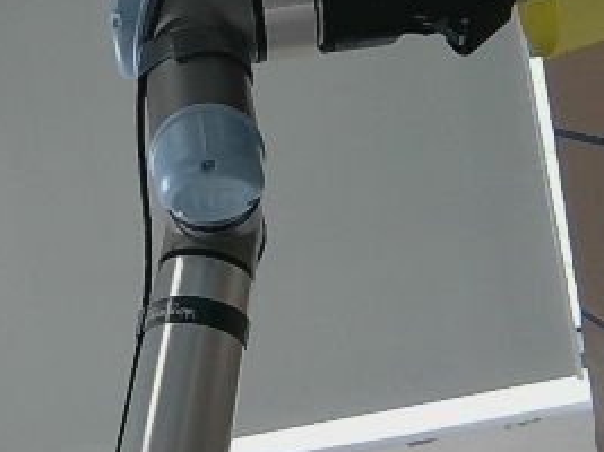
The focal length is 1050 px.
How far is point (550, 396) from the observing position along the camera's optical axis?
270.0 cm

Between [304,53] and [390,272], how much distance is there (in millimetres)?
1868

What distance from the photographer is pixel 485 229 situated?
2.634 m

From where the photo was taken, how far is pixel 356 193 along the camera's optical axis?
258.2 cm

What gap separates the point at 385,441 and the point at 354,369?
0.596 feet

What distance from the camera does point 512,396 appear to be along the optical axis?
2706mm

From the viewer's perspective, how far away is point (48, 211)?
248.7 cm

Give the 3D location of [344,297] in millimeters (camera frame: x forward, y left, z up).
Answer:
(2622, -101, -171)

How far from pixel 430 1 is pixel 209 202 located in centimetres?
23.2

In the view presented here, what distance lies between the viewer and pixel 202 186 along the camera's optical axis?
2.259 ft

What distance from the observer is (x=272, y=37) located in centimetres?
76.4

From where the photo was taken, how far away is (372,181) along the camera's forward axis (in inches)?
101.66

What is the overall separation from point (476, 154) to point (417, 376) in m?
0.561

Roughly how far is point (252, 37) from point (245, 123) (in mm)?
81

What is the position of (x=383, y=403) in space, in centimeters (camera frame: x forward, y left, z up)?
(268.0, -19.4, -43.1)

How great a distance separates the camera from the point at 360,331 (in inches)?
103.98

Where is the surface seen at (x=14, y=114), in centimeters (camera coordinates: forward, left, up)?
(243.9, 68.2, 26.3)

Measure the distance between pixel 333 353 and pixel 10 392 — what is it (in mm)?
795
